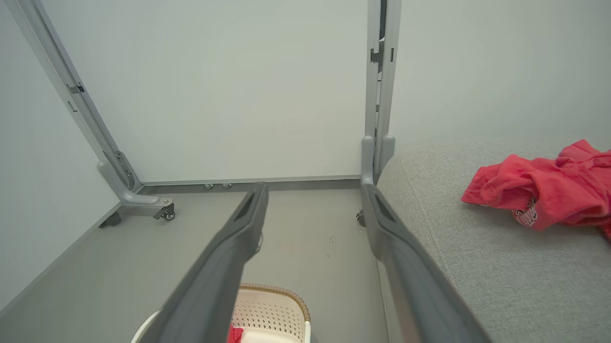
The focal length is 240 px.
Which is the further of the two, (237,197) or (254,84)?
(237,197)

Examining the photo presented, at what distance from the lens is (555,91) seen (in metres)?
0.653

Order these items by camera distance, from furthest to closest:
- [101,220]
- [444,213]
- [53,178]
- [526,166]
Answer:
[101,220] → [53,178] → [444,213] → [526,166]

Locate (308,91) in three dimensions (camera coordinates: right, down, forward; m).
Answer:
(0.012, -0.245, 0.732)

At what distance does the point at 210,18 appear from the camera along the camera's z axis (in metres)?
0.644

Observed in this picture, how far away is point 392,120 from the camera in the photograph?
2.477 feet

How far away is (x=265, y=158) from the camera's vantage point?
877 millimetres

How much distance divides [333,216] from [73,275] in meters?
0.877

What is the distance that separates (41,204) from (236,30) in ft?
2.454

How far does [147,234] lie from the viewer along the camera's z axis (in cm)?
84.9

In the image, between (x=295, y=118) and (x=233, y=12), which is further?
(x=295, y=118)

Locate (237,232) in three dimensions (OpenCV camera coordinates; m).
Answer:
(-0.023, 0.022, 0.081)

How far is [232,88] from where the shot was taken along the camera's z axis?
2.454ft

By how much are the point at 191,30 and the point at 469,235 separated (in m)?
0.813

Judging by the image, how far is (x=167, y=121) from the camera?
832 mm

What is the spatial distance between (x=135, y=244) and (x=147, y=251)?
3.09 inches

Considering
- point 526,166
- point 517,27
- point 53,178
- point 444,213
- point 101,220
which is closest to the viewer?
point 526,166

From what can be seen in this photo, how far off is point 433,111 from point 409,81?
128 mm

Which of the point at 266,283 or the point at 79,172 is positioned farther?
the point at 79,172

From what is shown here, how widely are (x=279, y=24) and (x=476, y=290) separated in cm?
71.0

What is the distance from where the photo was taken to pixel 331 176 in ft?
2.928

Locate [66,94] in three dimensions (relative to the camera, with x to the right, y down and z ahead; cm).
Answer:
(-74.0, -23.5, 69.5)

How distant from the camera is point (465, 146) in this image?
441 millimetres
